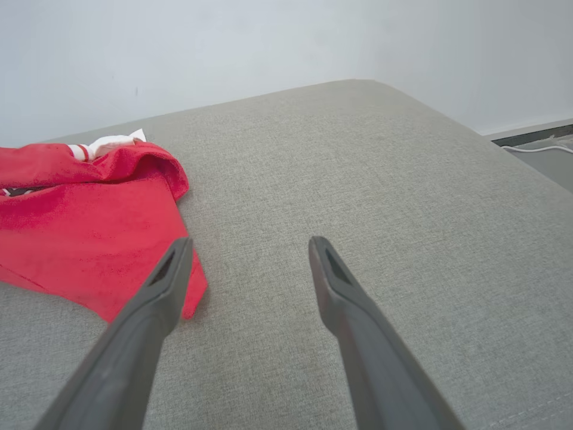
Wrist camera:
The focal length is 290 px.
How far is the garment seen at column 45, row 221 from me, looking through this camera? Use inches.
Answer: 8.2 inches
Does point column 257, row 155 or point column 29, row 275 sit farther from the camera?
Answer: point column 257, row 155
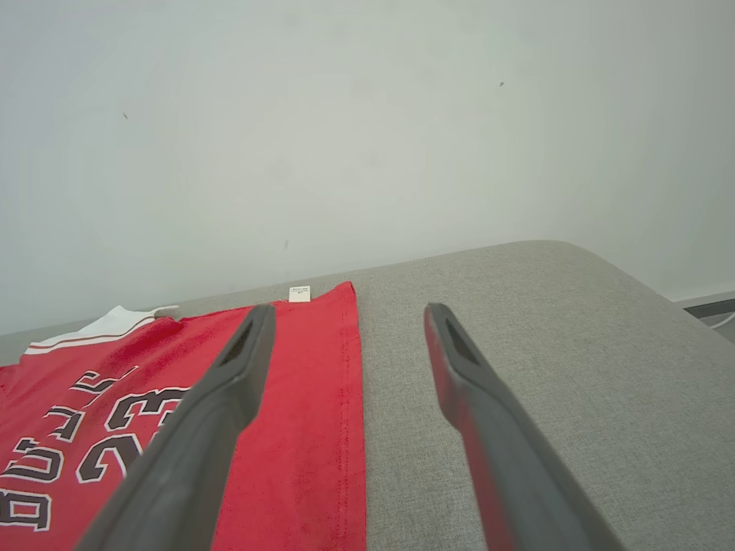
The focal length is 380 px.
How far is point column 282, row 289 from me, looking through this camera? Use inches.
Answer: 19.6 inches
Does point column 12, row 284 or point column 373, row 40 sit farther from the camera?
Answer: point column 12, row 284
